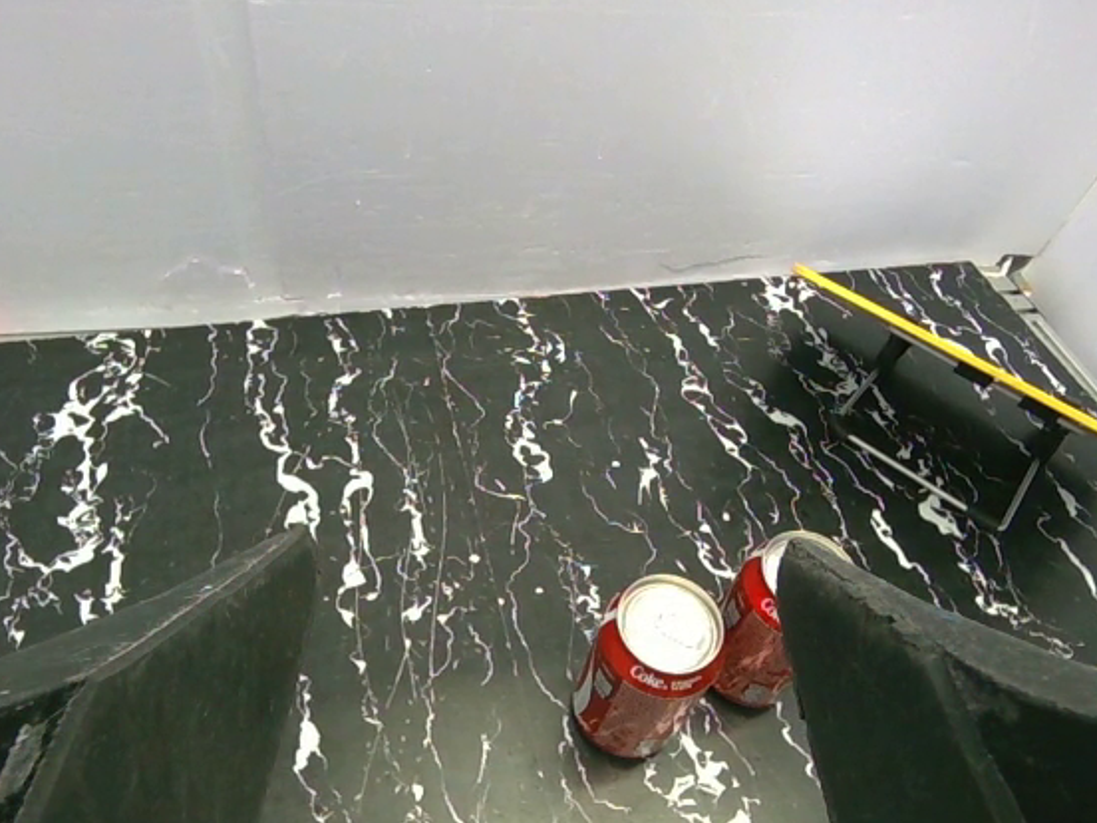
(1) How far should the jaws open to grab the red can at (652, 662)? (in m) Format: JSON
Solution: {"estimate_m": 0.06}
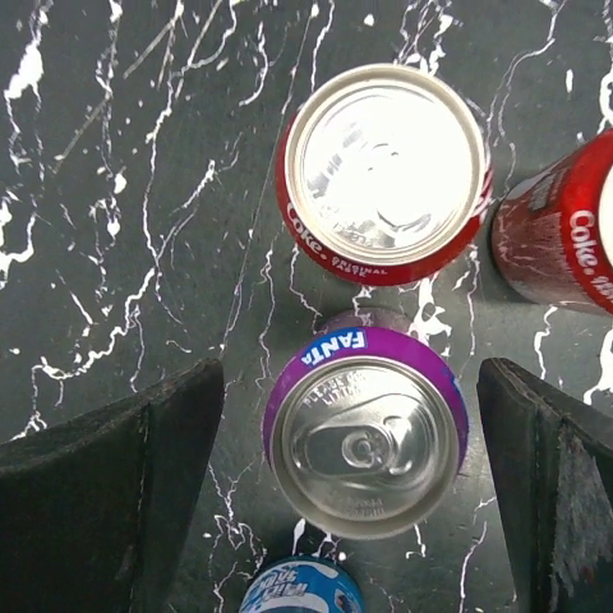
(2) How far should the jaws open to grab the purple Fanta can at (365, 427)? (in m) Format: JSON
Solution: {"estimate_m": 0.06}
